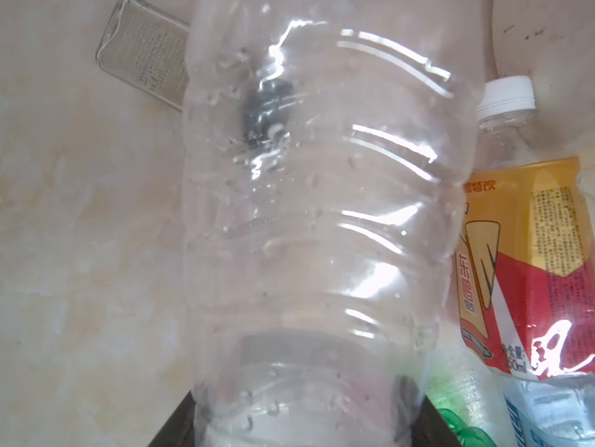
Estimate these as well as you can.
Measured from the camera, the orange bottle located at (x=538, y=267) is 14.7 cm away.
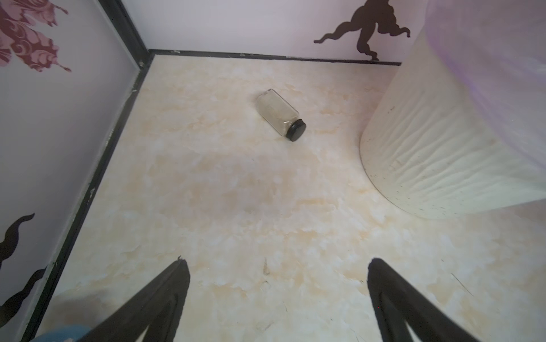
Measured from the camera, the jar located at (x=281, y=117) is 36.0 cm away.
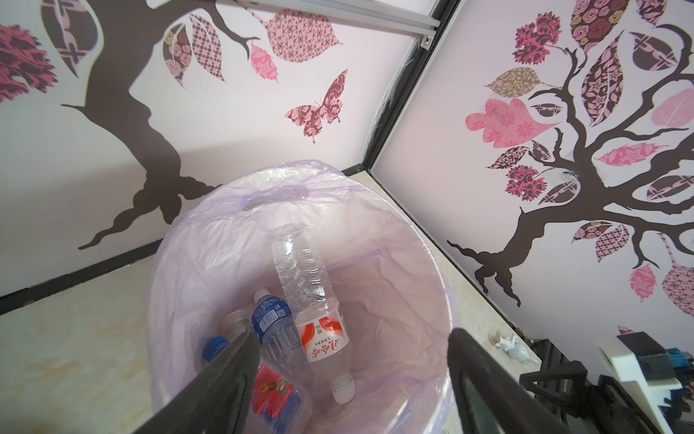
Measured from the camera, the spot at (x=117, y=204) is 39.3 cm away.
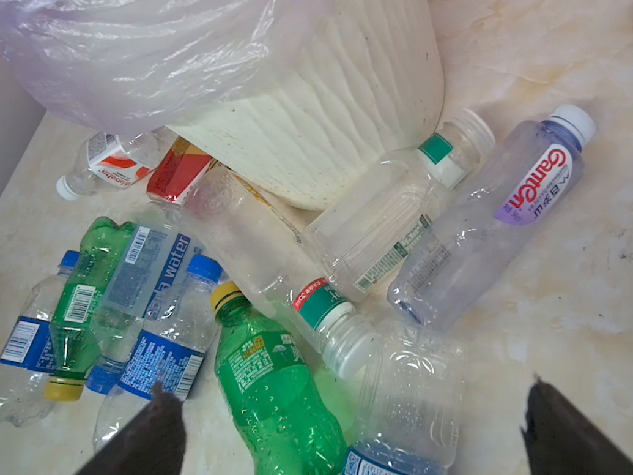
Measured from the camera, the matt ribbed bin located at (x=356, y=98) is 26.3 cm away.
